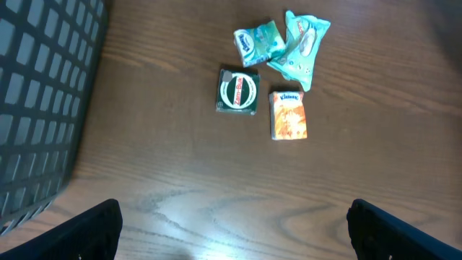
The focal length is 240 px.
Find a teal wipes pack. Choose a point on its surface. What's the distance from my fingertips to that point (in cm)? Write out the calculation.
Where the fingertips would meet: pixel (230, 213), depth ≈ 9.5 cm
Teal wipes pack: pixel (307, 28), depth ≈ 36.4 cm
Forward = object depth - fingertip depth = 36.4 - 9.5 = 26.9 cm
Right of the fingertips ≈ 11.6 cm
Down from the fingertips ≈ -19.3 cm
Straight-line distance = √(forward² + right² + down²) = √(26.9² + 11.6² + (-19.3)²) = 35.1 cm
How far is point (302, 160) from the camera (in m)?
0.388
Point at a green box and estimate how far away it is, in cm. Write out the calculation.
Position in the image: (240, 83)
Edge pixels: (235, 112), (240, 71)
Size in pixels = √((240 - 235)² + (112 - 71)²) = 41 px
Actual size ≈ 6.4 cm
Depth = focal length · actual size / size in pixels = 240 · 6.4 / 41 = 37.5 cm
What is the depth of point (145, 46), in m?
0.376
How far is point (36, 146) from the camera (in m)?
0.244
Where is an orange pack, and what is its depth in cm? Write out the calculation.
Position in the image: (287, 109)
Edge pixels: (286, 92), (289, 138)
Size in pixels = √((289 - 286)² + (138 - 92)²) = 46 px
Actual size ≈ 7.2 cm
Depth = focal length · actual size / size in pixels = 240 · 7.2 / 46 = 37.6 cm
